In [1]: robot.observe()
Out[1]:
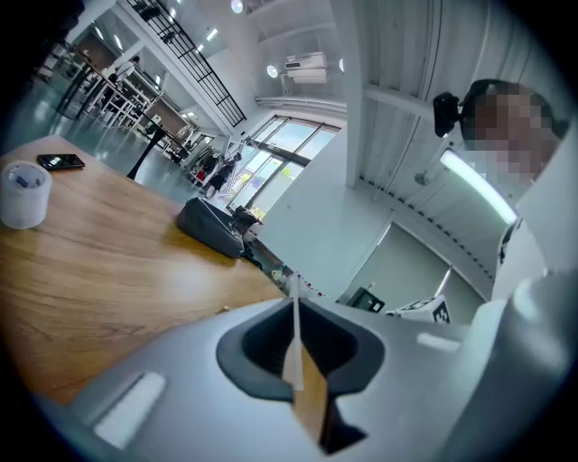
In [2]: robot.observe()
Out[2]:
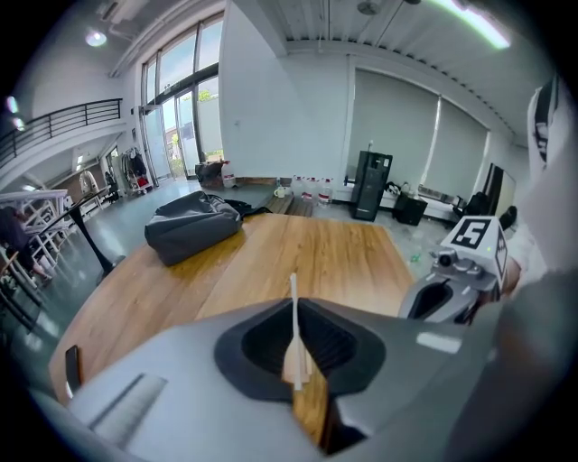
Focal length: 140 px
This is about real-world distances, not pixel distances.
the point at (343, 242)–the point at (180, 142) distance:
4.6 m
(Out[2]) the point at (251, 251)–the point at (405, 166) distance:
3.1 m
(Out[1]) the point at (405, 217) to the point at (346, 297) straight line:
2.0 m
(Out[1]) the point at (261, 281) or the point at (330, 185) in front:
the point at (261, 281)
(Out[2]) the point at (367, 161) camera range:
1.6 m
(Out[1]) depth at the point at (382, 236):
2.4 m
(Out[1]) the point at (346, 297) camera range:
2.4 m
